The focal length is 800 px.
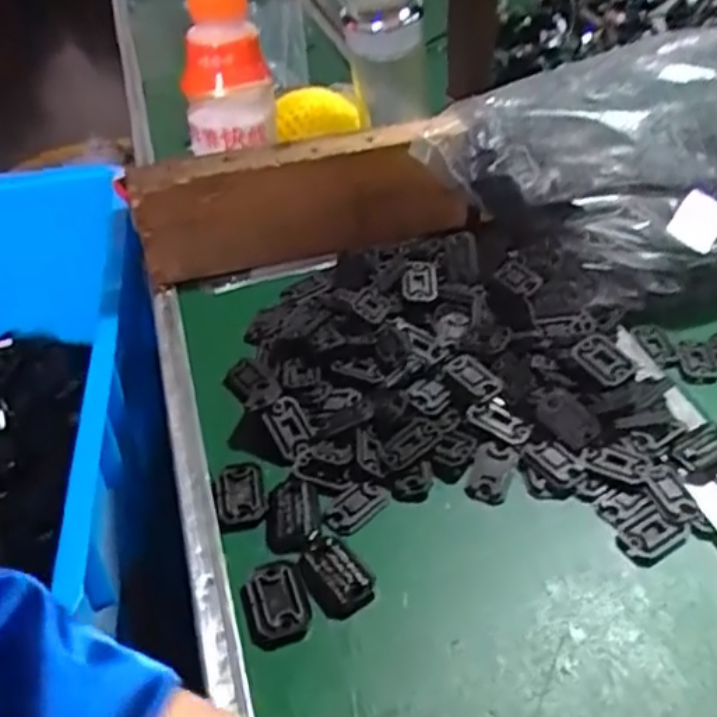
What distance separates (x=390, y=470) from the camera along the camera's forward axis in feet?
1.51

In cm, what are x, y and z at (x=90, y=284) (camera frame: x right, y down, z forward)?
(-27.4, -7.6, 82.6)

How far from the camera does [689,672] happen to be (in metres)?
0.37

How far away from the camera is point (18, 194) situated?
2.587 feet

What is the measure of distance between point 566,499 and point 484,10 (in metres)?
0.37

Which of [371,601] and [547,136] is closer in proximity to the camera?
[371,601]

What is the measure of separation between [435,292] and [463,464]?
0.488ft

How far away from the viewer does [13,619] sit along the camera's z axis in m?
0.28

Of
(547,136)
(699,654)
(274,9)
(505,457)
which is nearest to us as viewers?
(699,654)

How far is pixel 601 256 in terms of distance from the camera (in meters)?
0.54

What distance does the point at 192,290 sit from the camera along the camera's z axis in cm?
61.1

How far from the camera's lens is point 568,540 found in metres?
0.43

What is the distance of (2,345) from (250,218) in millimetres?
402

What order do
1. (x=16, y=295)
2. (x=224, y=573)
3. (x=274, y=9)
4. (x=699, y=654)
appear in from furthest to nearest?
(x=16, y=295)
(x=274, y=9)
(x=224, y=573)
(x=699, y=654)

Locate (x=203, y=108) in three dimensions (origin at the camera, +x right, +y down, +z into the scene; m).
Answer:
(-0.115, -0.185, 0.586)

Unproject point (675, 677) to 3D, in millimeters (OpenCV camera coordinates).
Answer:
(144, 144, 370)

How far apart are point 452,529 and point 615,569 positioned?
86mm

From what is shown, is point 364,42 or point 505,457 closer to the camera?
point 505,457

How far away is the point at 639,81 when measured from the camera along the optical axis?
58.5 centimetres

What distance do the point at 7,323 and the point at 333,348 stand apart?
1.674 feet

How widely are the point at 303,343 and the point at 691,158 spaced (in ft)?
0.99

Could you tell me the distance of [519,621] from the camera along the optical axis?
393 millimetres

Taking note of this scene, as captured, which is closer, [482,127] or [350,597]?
[350,597]
